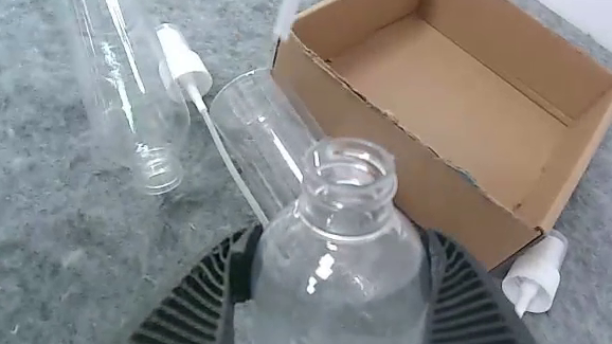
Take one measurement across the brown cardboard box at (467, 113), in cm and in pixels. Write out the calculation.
True size ≈ 16.5 cm
Endpoints: (313, 7), (575, 188)
Apparent size = √((575 - 313)² + (188 - 7)²) = 318 px
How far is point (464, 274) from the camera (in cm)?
10.7
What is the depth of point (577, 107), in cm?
32.8
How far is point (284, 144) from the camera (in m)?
0.245
